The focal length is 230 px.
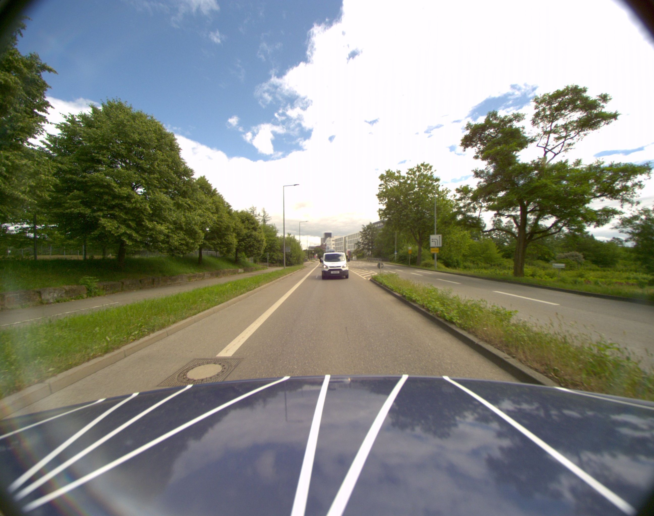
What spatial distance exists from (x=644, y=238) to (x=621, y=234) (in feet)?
1.78

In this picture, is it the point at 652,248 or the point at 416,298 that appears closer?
the point at 416,298

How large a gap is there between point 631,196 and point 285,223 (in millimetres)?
27834

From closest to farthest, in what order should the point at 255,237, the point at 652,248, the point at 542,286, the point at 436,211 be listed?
the point at 652,248 < the point at 542,286 < the point at 436,211 < the point at 255,237

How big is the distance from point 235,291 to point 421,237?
31.3m

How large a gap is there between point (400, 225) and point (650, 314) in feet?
90.1

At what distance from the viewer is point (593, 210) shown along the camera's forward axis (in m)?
13.1

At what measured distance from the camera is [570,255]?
217ft

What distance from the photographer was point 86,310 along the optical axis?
872 cm

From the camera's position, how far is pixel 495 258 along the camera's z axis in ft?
198

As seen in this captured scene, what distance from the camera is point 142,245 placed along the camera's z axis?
13.6 m

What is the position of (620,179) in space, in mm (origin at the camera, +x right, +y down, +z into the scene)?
(18627, -5175, 14651)

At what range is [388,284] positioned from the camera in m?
10.6

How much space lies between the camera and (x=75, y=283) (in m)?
11.9

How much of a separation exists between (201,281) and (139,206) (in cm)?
947

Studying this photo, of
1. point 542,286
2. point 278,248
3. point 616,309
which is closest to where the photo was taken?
point 616,309

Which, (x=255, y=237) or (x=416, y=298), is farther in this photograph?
(x=255, y=237)

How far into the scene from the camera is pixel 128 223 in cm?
1248

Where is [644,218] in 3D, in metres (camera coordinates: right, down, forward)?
(11.22, -1.48, 8.15)

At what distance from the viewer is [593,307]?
7298mm

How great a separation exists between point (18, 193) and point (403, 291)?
12687 mm

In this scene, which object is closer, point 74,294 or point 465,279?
point 74,294

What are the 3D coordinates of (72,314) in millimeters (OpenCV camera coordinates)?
(-9089, 1914, 8159)
